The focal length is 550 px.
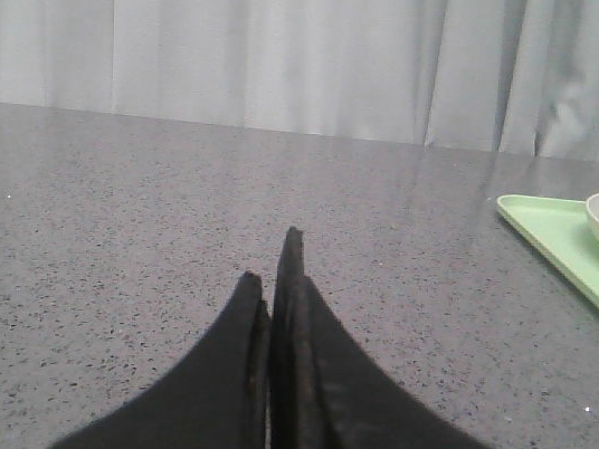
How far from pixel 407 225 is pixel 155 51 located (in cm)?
44.0

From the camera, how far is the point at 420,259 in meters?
0.411

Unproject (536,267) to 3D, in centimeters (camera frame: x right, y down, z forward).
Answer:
(17.9, 3.2, 42.6)

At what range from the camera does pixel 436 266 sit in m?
0.404

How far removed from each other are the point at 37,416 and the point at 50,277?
0.391 ft

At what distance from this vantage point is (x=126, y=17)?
69.8 cm

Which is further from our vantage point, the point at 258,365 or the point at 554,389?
the point at 554,389

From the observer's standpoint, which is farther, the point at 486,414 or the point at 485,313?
the point at 485,313

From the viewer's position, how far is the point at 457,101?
76.6 centimetres

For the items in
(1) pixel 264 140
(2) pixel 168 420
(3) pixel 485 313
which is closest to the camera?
(2) pixel 168 420

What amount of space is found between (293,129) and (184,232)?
403 millimetres

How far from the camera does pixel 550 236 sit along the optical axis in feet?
1.585

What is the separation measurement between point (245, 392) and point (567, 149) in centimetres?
84.3

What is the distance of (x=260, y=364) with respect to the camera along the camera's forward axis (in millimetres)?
93

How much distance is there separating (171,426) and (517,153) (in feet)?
2.694

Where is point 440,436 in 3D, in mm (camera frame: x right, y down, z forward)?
(16, 24, 66)

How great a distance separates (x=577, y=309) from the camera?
0.369 meters

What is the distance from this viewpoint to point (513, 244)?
0.464m

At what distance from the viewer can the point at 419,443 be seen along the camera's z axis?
2.50 inches

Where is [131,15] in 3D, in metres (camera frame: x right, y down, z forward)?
(-0.219, -0.273, 0.697)

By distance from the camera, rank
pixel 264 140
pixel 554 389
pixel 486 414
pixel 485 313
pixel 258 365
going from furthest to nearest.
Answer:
pixel 264 140, pixel 485 313, pixel 554 389, pixel 486 414, pixel 258 365

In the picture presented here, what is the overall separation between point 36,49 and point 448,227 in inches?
22.79

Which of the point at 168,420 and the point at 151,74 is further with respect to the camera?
the point at 151,74
